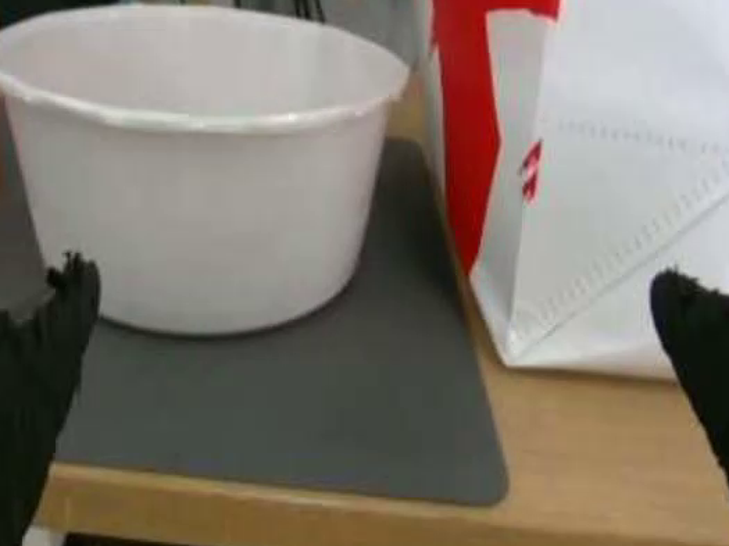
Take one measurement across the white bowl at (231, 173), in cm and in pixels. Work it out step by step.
Actual size ≈ 17.7 cm
Edge pixels: (19, 154), (373, 186)
Size in the image = √((373 - 19)² + (186 - 154)²) = 355 px
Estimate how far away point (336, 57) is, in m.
0.451
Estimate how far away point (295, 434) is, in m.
0.296
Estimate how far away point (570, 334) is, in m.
0.331
